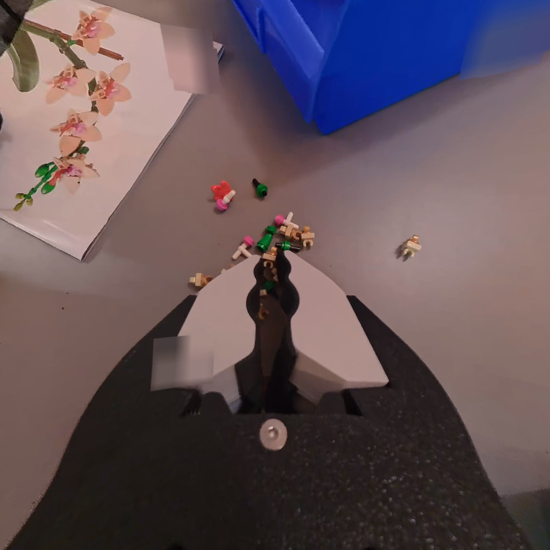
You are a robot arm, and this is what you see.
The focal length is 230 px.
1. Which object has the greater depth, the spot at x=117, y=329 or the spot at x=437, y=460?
the spot at x=117, y=329
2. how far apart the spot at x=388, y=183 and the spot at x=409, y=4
~81 mm
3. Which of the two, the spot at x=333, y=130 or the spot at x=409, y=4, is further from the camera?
the spot at x=333, y=130
